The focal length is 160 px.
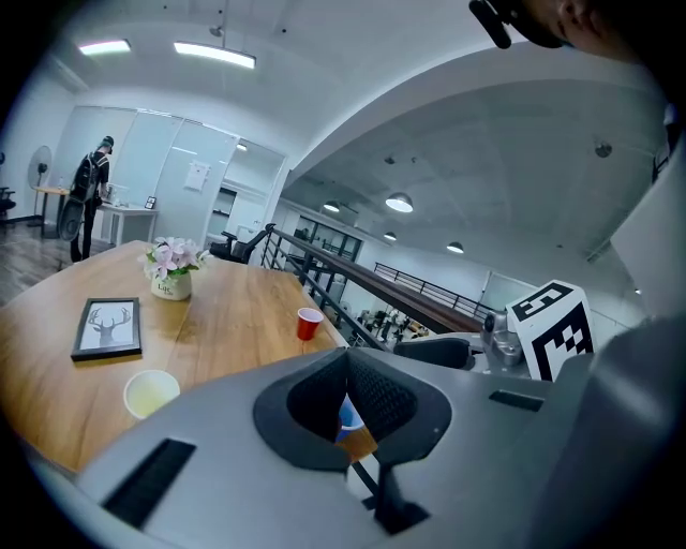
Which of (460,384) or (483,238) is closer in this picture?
(460,384)

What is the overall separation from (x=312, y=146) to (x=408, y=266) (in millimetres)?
5635

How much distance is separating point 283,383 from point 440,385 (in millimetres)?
67

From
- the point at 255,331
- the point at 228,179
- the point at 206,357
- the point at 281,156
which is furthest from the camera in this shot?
the point at 228,179

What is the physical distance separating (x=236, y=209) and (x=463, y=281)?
7.99m

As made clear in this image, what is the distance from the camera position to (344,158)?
359.3cm

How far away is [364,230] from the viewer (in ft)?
20.57

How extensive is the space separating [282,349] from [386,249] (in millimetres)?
6734

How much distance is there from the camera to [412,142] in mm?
2419

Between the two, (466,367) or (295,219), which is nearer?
(466,367)

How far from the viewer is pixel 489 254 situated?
4308mm

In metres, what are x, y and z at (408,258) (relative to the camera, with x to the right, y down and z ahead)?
(2.715, -0.501, 6.380)

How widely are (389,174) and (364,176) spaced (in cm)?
76.9

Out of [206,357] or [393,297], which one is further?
[393,297]

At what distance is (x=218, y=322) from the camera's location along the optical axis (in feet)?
1.20

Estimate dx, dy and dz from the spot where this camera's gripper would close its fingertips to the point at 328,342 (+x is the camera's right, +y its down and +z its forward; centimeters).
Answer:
(-5.3, 17.0, 36.9)

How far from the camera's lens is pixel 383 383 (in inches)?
2.75

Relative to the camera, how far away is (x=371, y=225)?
6304mm

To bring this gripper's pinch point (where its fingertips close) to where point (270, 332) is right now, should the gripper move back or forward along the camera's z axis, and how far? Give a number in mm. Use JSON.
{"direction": "forward", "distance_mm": 312}

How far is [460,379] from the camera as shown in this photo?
0.06m

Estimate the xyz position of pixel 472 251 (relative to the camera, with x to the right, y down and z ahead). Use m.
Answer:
(4.408, -0.671, 4.652)

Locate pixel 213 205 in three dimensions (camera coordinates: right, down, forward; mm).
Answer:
(-2254, -1150, 2270)

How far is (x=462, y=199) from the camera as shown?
3.42 metres

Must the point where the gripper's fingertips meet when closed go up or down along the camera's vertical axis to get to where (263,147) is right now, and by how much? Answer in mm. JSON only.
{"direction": "up", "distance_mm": 2305}

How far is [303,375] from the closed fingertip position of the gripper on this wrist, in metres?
0.05

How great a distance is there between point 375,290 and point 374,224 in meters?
6.12

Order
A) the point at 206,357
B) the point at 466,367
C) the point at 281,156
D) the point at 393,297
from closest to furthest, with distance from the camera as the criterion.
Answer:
the point at 466,367
the point at 206,357
the point at 393,297
the point at 281,156
